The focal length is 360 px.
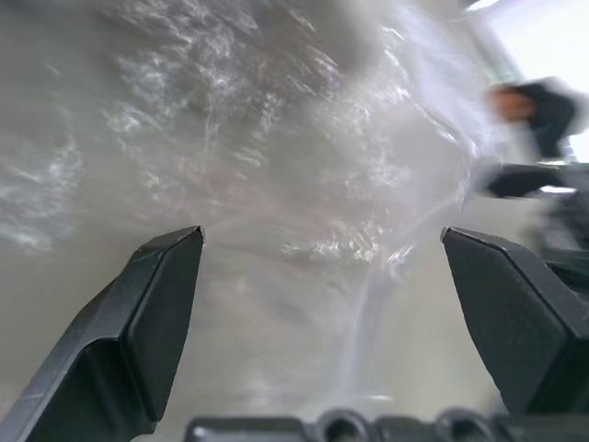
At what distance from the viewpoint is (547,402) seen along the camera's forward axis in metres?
0.064

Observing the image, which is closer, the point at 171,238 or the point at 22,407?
the point at 22,407

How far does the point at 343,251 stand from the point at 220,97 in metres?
0.073

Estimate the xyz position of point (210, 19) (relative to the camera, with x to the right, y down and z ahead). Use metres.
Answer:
(-0.027, -0.065, 0.115)

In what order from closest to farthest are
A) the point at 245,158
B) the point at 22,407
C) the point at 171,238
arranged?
the point at 22,407
the point at 171,238
the point at 245,158

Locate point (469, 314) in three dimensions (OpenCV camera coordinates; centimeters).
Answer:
(4.3, 2.3, 8.9)

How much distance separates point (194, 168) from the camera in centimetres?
10.8

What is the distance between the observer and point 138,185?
0.316 feet

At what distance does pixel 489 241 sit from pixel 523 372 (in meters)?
0.029

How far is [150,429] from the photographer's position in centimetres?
7.1

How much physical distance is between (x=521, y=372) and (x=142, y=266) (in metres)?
0.077

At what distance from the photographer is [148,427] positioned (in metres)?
0.070

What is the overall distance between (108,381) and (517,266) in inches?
3.17

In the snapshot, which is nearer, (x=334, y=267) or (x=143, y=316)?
(x=143, y=316)

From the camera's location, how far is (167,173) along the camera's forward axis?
0.102m

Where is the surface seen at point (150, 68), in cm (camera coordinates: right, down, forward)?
(-4.1, -4.4, 10.2)

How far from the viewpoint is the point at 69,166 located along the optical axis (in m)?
0.086

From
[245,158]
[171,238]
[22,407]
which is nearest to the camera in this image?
[22,407]

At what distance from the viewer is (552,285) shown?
69 mm

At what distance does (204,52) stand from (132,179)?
4.8 cm

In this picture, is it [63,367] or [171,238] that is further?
[171,238]

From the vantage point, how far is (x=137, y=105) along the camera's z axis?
0.099 metres
